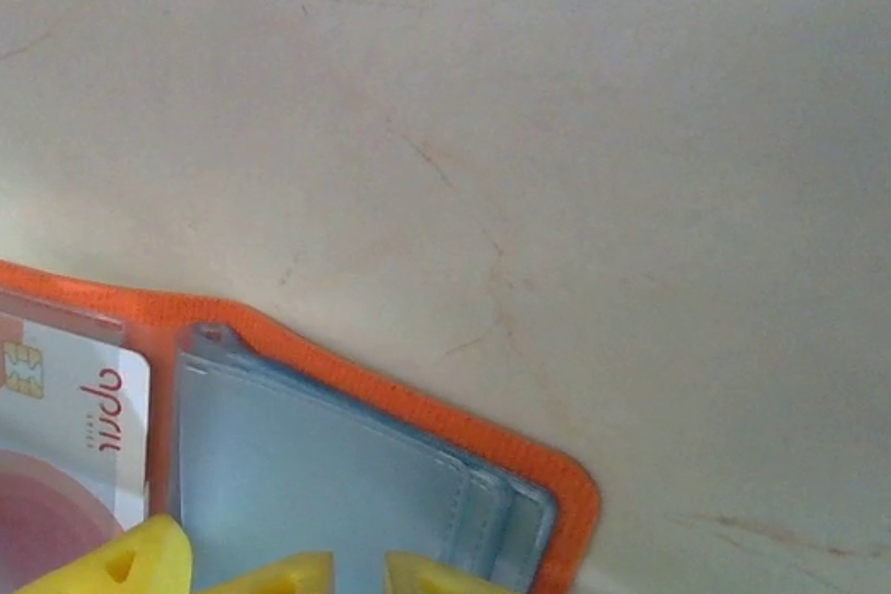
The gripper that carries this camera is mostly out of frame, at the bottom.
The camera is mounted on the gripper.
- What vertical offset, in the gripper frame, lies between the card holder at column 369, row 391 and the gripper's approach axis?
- 1.5 cm up
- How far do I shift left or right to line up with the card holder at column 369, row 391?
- 0.2 cm to the right
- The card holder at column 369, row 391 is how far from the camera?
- ~11.1 cm
